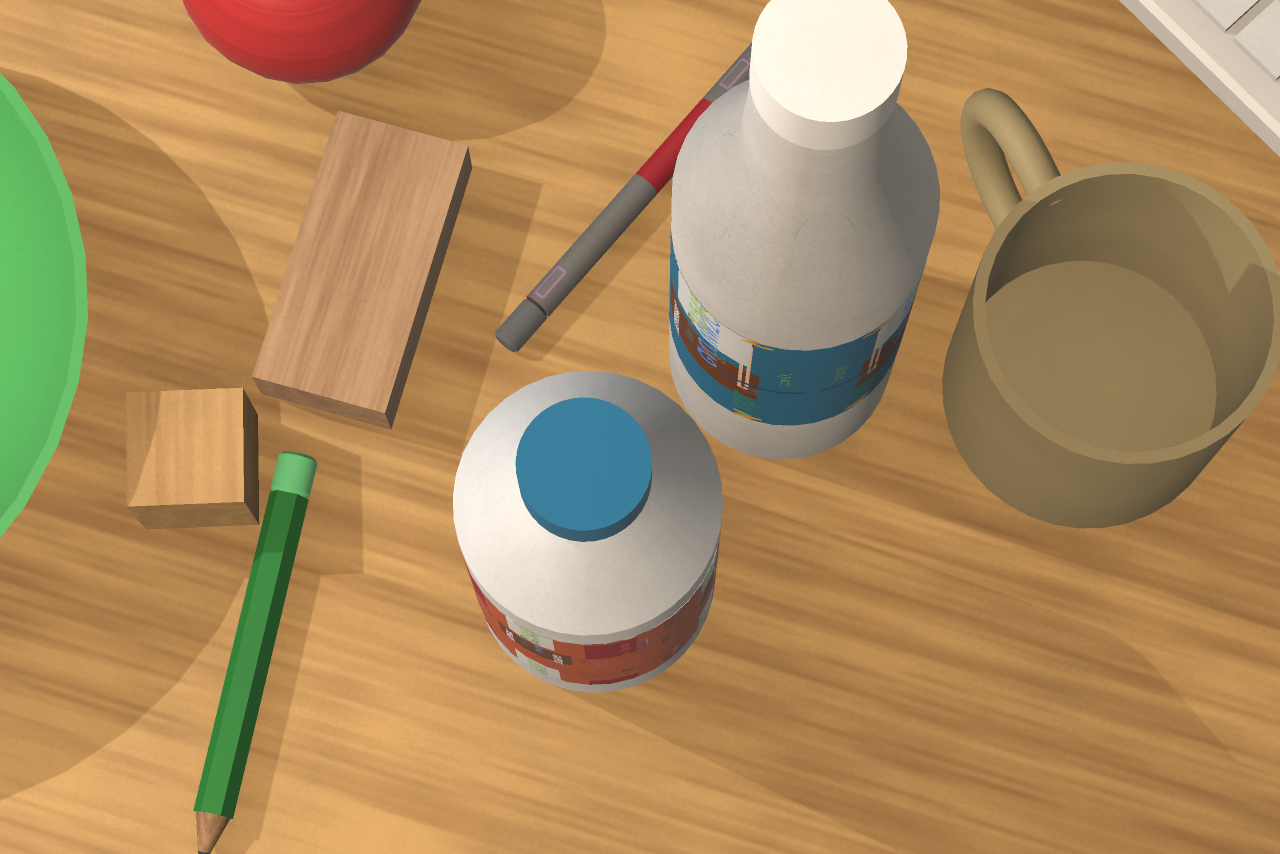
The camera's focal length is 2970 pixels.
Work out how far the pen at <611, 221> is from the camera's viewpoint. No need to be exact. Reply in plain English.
Maybe 0.80 m.

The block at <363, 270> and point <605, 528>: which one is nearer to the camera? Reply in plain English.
I'd say point <605, 528>.

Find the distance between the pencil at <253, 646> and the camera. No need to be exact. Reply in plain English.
Estimated at 0.77 m.

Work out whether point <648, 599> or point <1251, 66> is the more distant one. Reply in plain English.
Point <1251, 66> is farther.

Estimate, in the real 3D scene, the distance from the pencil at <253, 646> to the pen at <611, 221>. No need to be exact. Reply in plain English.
Close to 0.15 m.

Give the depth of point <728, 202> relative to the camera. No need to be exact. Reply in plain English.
About 0.64 m from the camera.

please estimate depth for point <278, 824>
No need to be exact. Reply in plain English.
It's roughly 0.77 m from the lens.

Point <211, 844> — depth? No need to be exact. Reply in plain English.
Approximately 0.76 m.

